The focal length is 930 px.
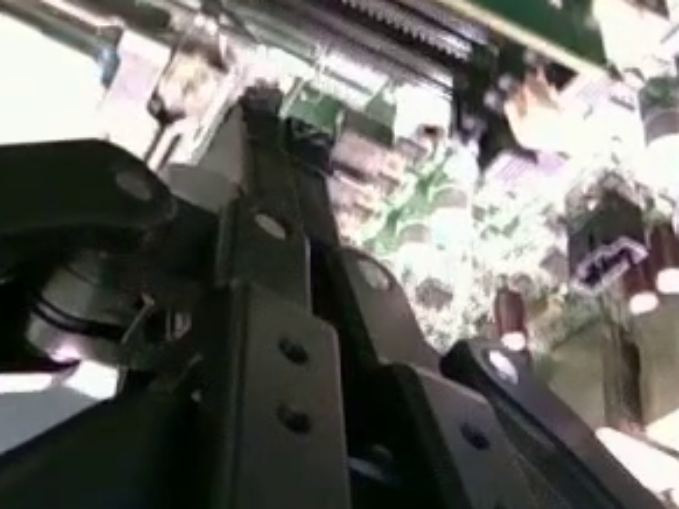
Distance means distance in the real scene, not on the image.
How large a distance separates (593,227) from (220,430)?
127 mm

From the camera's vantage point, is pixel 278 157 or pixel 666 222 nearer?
pixel 278 157

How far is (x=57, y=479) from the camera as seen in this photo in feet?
0.23

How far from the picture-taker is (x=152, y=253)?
0.11 metres

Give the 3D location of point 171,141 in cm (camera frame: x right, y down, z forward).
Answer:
(-3.2, -2.2, 17.6)

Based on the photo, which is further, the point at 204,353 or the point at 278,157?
the point at 278,157

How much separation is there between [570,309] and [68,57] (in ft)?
0.39

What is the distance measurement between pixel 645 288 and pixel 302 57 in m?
0.08

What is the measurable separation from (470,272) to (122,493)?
5.56 inches

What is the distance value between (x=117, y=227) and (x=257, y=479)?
0.133ft

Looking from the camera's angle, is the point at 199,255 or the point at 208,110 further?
the point at 208,110

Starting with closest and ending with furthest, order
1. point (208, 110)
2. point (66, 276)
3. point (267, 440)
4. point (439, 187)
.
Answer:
point (267, 440) < point (66, 276) < point (208, 110) < point (439, 187)

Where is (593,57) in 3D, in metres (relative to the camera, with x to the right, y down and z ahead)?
(0.032, -0.026, 0.125)

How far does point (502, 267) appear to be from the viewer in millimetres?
204

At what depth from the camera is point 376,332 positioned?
114 millimetres

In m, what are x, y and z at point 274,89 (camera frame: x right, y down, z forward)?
(-0.012, -0.030, 0.166)

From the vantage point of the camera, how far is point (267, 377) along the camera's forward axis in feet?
0.28

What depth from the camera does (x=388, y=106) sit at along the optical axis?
0.17 metres

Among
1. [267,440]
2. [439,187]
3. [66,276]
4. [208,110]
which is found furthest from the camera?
[439,187]

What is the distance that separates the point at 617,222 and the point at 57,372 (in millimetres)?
116

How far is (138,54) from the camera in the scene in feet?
0.54

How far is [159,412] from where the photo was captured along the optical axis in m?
0.08

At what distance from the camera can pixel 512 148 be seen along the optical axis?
157 millimetres
